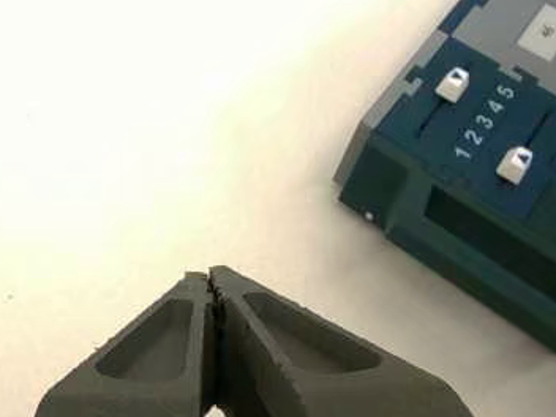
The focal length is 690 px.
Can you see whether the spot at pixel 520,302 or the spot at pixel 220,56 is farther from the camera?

The spot at pixel 220,56.

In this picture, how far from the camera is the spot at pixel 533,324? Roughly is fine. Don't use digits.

Forty-five centimetres.

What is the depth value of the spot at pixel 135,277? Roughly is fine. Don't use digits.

Forty-five centimetres.

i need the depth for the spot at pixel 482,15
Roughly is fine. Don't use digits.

Forty-nine centimetres.

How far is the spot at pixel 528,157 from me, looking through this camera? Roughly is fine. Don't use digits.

Forty-three centimetres.

